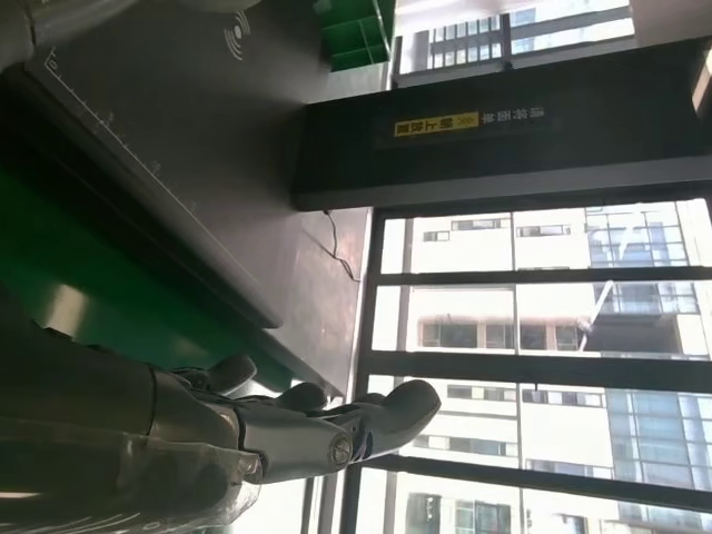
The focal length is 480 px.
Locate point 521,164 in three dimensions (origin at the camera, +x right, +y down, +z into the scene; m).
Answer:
(0.159, -0.100, 0.485)

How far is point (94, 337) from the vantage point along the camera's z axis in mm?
357

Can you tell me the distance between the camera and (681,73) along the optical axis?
48.5 centimetres

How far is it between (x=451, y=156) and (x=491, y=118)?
5.9cm

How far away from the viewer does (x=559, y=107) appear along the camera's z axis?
50.3cm

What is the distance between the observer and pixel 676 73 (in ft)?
1.59

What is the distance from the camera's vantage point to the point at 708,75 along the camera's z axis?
477 mm

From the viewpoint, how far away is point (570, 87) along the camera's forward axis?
51.0 centimetres

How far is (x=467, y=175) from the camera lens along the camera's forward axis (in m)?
0.49

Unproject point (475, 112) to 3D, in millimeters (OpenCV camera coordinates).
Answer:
(126, -165, 528)

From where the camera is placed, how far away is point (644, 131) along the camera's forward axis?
468mm

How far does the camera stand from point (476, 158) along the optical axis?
50.1 cm

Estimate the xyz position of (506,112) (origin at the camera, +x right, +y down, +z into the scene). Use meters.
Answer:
(0.155, -0.160, 0.516)
